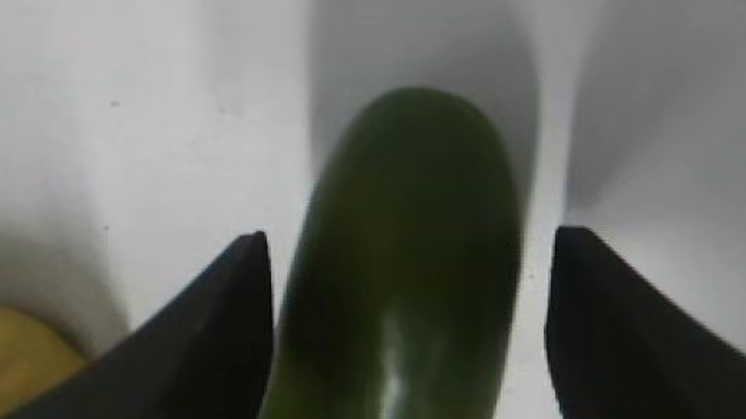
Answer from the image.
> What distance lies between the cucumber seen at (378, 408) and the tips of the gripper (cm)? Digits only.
2.1
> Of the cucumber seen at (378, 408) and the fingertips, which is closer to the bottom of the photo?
the cucumber seen at (378, 408)
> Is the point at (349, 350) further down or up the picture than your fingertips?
down
